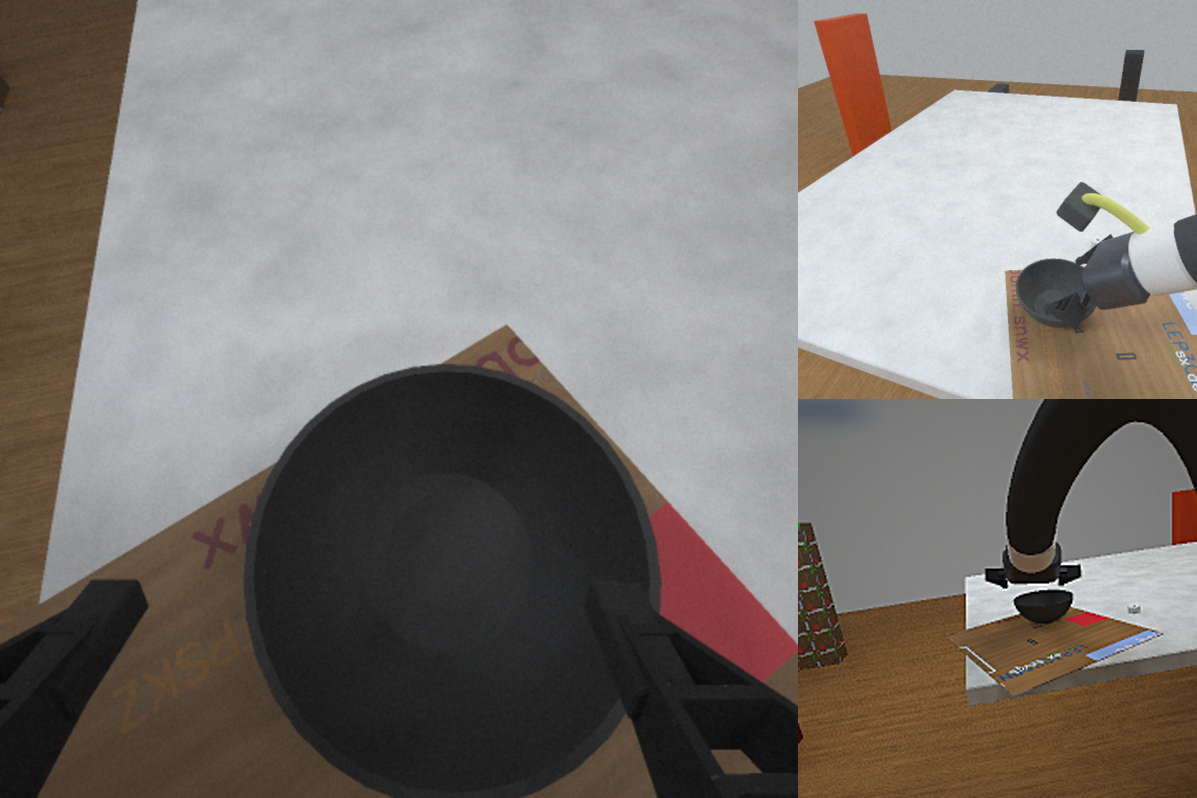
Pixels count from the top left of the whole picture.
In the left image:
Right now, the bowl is 7.4 centimetres from the gripper tips.
